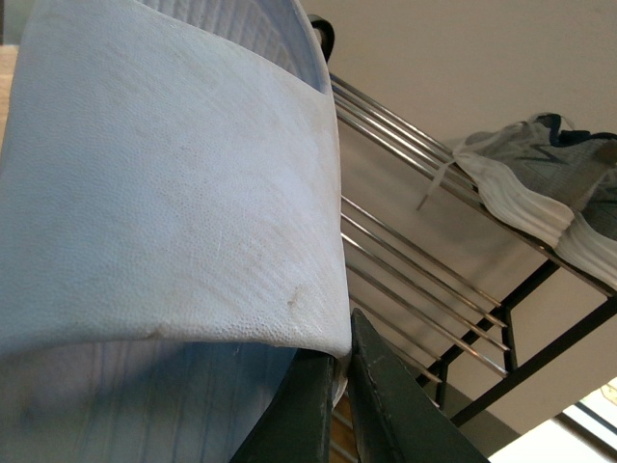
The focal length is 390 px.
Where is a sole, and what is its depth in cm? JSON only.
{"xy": [527, 211], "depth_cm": 39.1}
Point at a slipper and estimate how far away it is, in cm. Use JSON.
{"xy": [172, 264], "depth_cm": 6.2}
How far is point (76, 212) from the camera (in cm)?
6.3
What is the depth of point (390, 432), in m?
0.062
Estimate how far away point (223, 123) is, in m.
0.078
